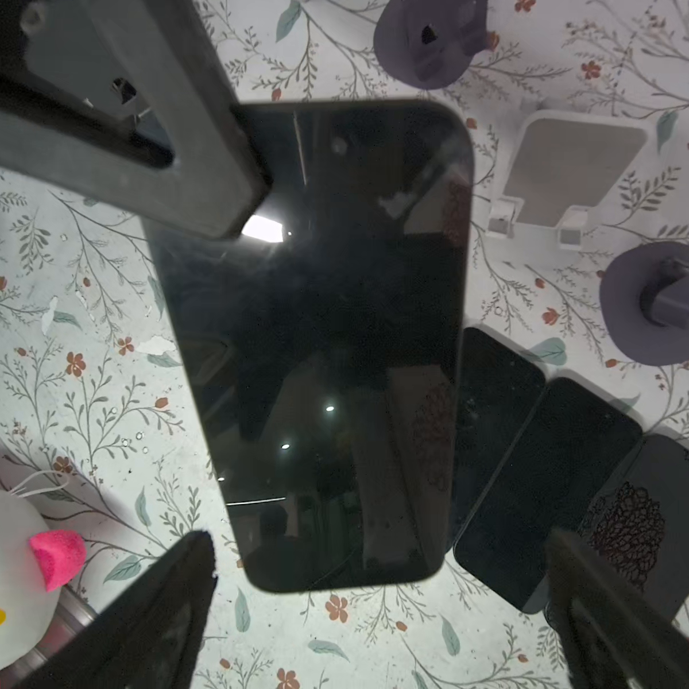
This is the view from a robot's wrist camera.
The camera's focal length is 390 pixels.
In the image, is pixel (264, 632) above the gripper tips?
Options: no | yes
no
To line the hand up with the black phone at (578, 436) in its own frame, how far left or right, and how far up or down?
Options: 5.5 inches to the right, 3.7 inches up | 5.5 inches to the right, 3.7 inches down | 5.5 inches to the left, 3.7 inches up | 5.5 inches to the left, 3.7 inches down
5.5 inches to the right, 3.7 inches down
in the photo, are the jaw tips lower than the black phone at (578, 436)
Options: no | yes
yes
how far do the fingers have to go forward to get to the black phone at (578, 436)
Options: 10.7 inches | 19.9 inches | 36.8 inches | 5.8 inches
5.8 inches
